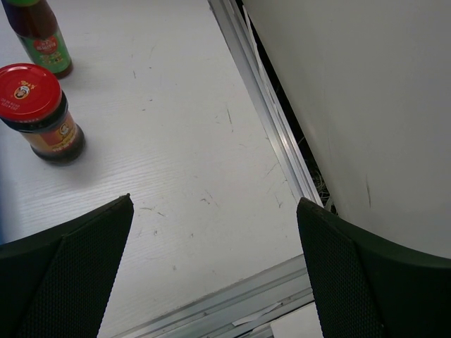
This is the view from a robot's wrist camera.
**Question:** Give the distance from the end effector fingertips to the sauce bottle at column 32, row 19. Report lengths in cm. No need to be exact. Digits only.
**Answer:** 35

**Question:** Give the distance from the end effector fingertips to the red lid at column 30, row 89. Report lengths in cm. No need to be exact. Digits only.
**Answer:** 25

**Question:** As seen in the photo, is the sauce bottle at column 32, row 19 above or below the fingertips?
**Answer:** above

